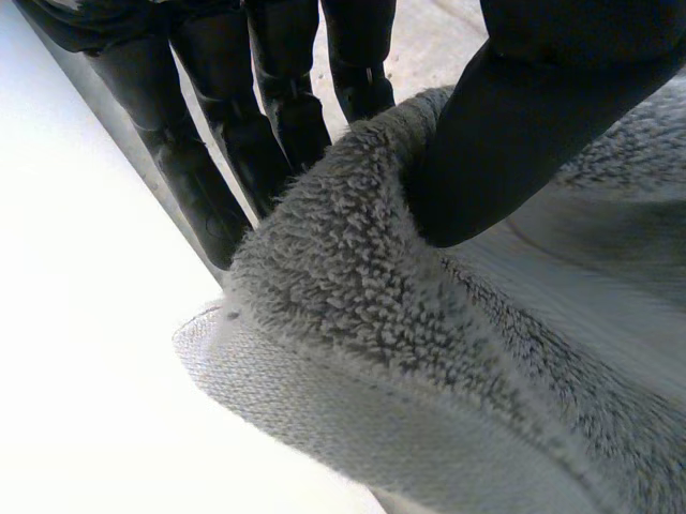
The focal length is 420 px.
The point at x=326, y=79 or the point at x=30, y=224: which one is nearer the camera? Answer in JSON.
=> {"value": "point at x=30, y=224"}
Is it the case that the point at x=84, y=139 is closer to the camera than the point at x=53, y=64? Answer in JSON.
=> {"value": true}
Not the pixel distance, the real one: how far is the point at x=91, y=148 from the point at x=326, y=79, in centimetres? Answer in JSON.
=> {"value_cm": 42.9}
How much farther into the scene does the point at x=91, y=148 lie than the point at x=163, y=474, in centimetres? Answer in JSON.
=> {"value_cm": 25.8}
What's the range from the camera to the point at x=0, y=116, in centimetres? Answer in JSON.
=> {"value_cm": 63.0}
